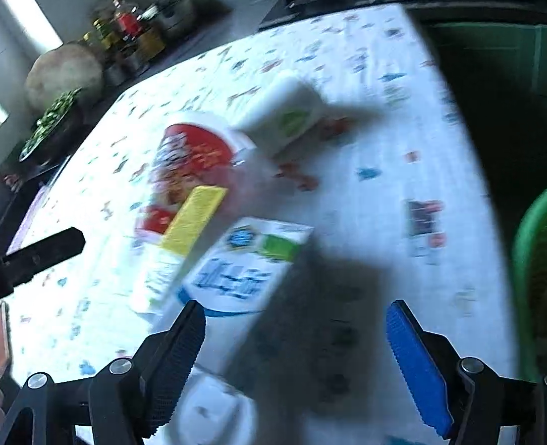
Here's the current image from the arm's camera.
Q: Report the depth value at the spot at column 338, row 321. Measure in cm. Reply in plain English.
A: The camera is separated from the spot at column 338, row 321 by 20 cm.
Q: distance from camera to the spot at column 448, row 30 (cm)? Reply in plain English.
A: Seen from the camera, the spot at column 448, row 30 lies at a depth of 52 cm.
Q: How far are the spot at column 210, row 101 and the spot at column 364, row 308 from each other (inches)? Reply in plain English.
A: The estimated distance from the spot at column 364, row 308 to the spot at column 210, row 101 is 16 in.
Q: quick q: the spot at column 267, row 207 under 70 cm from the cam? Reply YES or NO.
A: YES
